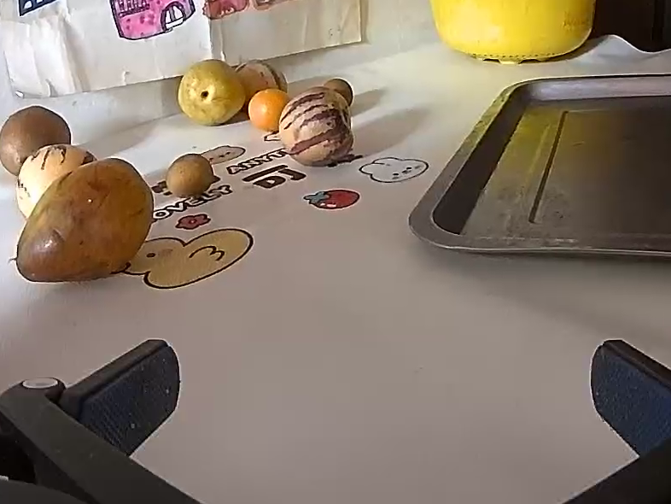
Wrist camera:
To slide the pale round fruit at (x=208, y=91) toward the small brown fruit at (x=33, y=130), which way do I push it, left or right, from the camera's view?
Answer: left
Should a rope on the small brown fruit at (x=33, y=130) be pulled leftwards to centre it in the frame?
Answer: no
